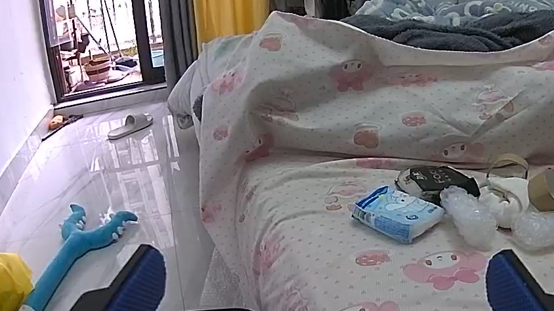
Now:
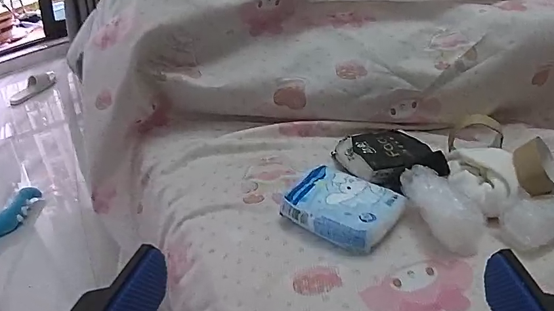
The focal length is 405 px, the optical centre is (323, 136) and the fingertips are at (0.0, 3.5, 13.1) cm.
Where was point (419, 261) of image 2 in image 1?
[447, 250]
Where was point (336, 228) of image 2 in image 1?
[389, 223]
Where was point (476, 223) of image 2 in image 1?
[489, 226]
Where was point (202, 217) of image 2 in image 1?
[294, 219]
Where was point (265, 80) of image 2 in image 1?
[348, 125]
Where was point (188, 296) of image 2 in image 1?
[277, 275]
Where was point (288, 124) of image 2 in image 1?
[363, 159]
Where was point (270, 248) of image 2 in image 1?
[343, 238]
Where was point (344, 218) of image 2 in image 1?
[395, 216]
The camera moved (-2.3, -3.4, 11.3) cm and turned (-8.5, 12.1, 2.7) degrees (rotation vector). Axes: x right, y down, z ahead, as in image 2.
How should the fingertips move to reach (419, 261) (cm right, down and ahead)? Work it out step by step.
In image 1: (447, 250)
Lens distortion: small
Corrected for the turn = (447, 250) rotated by (8.5, -12.1, -2.7) degrees = (359, 180)
Shift in y = 180 - 261 = -81 px
Pixels from centre = 180 - 136 = 44 px
Depth = (focal length * move down - pixels from centre * move ahead) / shift = (405 * (-3.4) - 44 * 11.3) / (-81) = (-1377 - 497.2) / (-81) = -1874.2 / (-81) = 23.1 cm
Right of the camera ~ 5.8 cm
Down from the camera ~ 7.5 cm
From the fingertips = (right, down, depth) - fingertips = (5.8, 7.5, 23.1) - (0.0, 3.5, 13.1) = (5.8, 4.0, 10.0) cm
If I closed now, would that point be between the fingertips? no
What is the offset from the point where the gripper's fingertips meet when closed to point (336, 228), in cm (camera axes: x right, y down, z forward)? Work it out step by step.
In image 1: (389, 223)
Lens distortion: small
Corrected for the turn = (389, 223) rotated by (8.5, -12.1, -2.7) degrees = (305, 160)
Shift in y = 160 - 228 = -68 px
Pixels from centre = 160 - 136 = 24 px
Depth = (focal length * move down - pixels from centre * move ahead) / shift = (405 * (-3.4) - 24 * 11.3) / (-68) = (-1377 - 271.2) / (-68) = -1648.2 / (-68) = 24.2 cm
Right of the camera = (x - centre x) * depth / focal length = (336 - 323) * 24.2 / 405 = 0.8 cm
Down from the camera = (y - centre y) * depth / focal length = (228 - 136) * 24.2 / 405 = 5.5 cm
From the fingertips = (right, down, depth) - fingertips = (0.8, 5.5, 24.2) - (0.0, 3.5, 13.1) = (0.8, 2.0, 11.1) cm
If I closed now, would that point be between the fingertips? no
